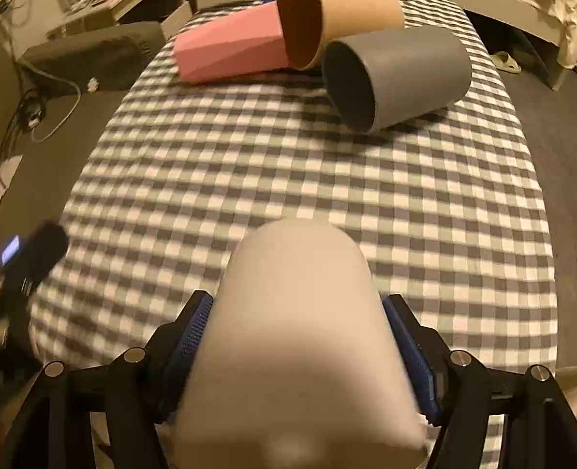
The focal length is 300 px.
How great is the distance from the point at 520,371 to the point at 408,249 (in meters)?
0.113

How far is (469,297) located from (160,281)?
0.630ft

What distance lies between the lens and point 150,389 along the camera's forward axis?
67mm

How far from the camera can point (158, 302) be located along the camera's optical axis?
0.560ft

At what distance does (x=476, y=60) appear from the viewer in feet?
0.792

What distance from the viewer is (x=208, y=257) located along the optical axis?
180mm

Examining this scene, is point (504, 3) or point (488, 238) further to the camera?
point (504, 3)

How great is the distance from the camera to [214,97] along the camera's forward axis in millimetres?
238

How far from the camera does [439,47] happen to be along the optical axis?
0.159m

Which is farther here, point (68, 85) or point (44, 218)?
point (68, 85)

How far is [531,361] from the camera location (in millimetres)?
130

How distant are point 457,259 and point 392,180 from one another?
6.9 centimetres

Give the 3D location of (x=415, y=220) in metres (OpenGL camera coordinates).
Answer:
(0.081, 0.008, -0.178)

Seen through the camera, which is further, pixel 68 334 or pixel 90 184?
pixel 90 184

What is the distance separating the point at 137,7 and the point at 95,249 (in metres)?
1.167

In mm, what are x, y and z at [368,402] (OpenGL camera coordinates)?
(19, -41, -63)

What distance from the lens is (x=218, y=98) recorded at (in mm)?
237

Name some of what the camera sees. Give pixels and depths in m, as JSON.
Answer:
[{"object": "cream cup", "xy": [298, 367], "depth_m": 0.069}, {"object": "grey cup", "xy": [395, 77], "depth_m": 0.155}, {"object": "checked table", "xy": [298, 164], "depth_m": 0.202}, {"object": "pink faceted cup", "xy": [235, 43], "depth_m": 0.201}, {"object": "brown cup", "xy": [337, 15], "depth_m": 0.164}]
